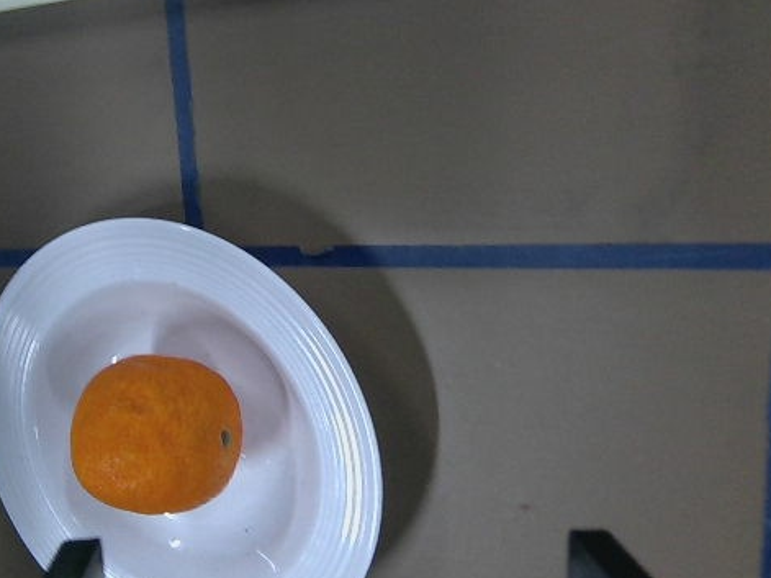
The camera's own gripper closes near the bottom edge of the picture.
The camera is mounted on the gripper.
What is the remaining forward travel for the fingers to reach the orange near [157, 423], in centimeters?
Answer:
approximately 15.9 cm
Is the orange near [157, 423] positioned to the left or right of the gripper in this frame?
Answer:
left
